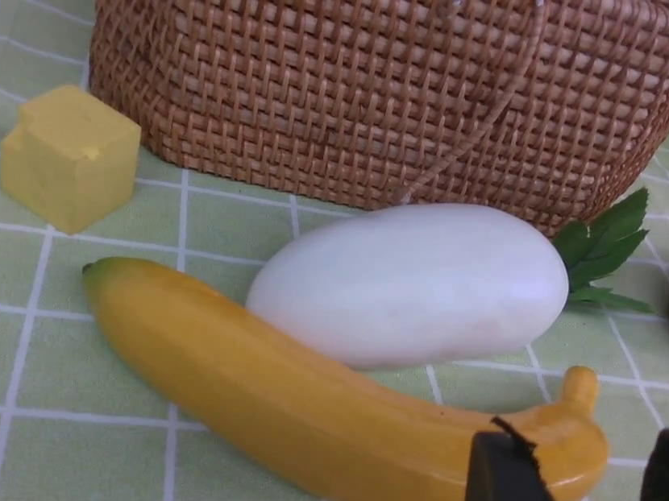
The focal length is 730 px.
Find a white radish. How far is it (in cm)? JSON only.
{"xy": [410, 283], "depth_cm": 24.7}
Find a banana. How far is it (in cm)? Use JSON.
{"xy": [266, 395], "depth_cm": 21.6}
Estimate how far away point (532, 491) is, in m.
0.10
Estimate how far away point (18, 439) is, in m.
0.22
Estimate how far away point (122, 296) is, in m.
0.24
